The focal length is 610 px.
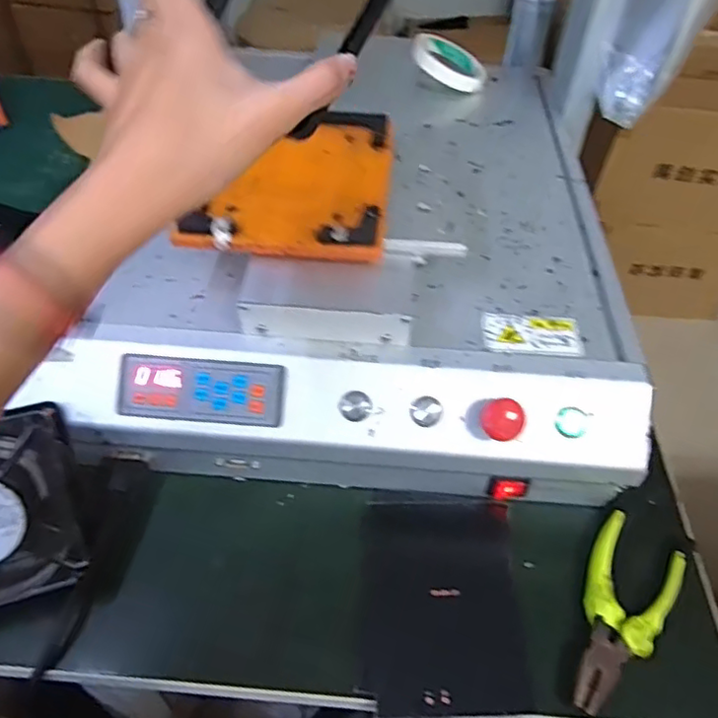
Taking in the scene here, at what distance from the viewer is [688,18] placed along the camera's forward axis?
0.56 meters

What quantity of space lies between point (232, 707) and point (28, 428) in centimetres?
82.3

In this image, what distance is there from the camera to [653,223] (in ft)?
5.29

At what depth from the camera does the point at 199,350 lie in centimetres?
42.9

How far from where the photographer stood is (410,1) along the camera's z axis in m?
2.02

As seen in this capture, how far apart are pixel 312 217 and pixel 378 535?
24.5 cm

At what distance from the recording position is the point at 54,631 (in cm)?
40.3

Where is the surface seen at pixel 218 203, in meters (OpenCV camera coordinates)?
(-0.105, -0.117, 0.455)

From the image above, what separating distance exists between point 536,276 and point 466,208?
0.10 metres

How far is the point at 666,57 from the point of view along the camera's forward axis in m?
0.58

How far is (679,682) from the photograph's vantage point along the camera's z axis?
392 mm

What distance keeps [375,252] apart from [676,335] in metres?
1.57

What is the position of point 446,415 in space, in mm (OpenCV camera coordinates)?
(61, 39, 422)

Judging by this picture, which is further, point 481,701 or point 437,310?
point 437,310

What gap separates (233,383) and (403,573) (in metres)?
0.18

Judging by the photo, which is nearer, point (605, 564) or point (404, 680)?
point (404, 680)

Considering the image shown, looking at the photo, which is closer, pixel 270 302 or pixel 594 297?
pixel 270 302

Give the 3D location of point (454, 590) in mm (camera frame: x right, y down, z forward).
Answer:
(67, 163, 426)

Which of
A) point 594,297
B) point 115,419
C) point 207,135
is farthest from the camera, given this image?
point 594,297

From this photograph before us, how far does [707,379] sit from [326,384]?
158.4 cm

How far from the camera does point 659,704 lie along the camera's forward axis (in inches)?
15.09

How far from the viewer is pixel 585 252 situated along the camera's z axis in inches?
20.49

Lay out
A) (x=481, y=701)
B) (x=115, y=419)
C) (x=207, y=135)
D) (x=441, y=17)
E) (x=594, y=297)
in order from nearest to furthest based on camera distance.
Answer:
(x=207, y=135), (x=481, y=701), (x=115, y=419), (x=594, y=297), (x=441, y=17)
